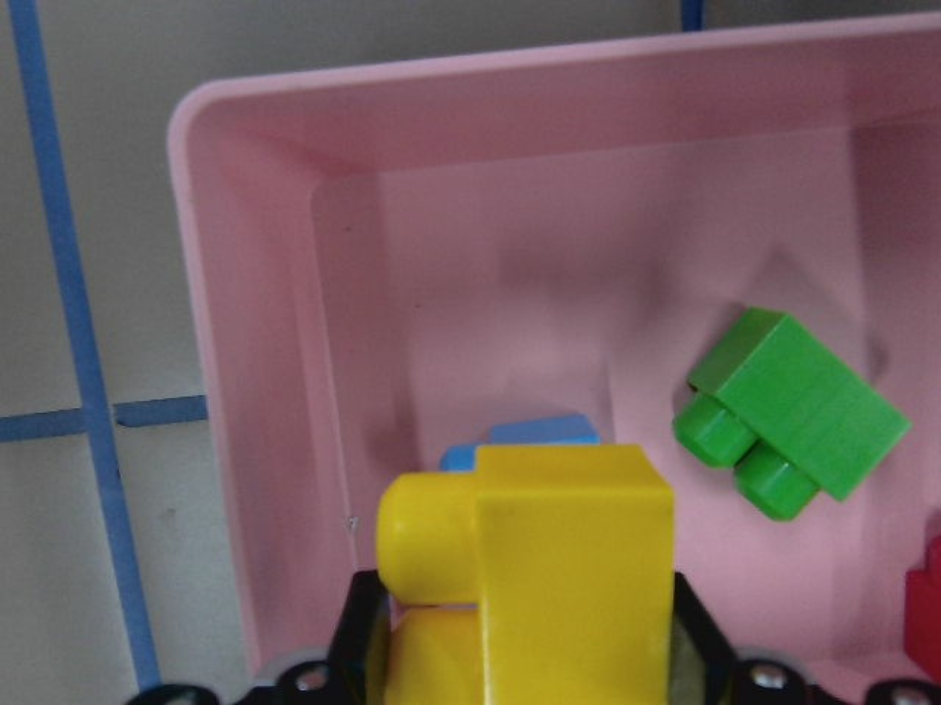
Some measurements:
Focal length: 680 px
How much do the fingers need to go left or right to get in line with the red block?
Right 16.9 centimeters
How much farther forward along the gripper's axis is the red block than the fingertips?
11.3 centimeters
